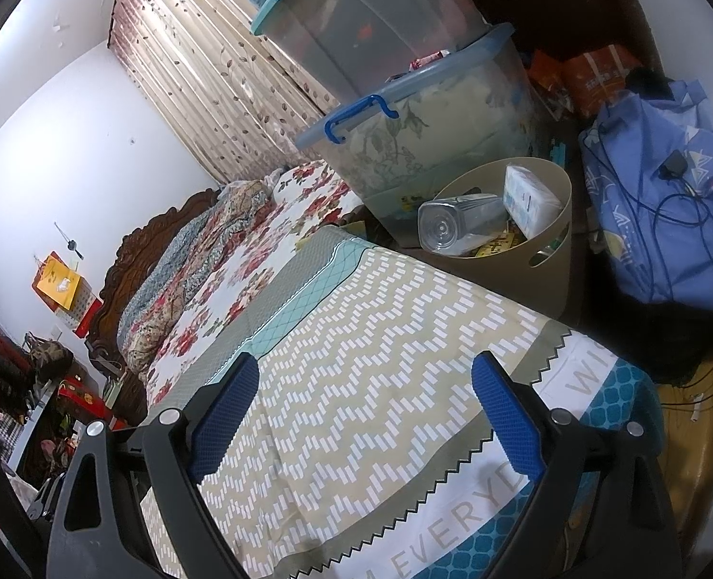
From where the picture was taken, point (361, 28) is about 37 centimetres away.
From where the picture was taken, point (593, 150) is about 44 centimetres away.
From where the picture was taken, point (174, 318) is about 132 centimetres away.
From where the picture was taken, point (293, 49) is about 45 centimetres away.
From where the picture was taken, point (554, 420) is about 6 centimetres away.
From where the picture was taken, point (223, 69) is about 123 centimetres away.
